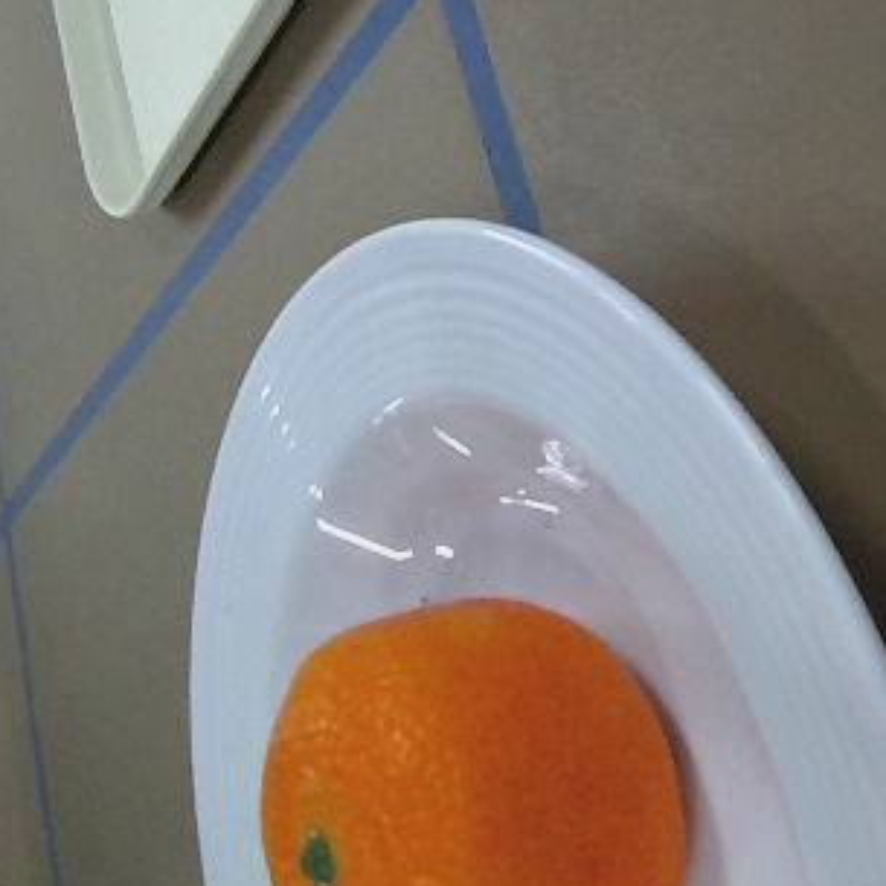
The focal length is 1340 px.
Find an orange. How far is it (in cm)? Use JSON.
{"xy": [472, 794], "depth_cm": 18.8}
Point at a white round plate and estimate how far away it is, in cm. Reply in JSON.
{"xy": [466, 416], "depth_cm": 23.1}
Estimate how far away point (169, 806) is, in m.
0.43
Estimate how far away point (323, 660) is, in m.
0.22
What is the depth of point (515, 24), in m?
0.26
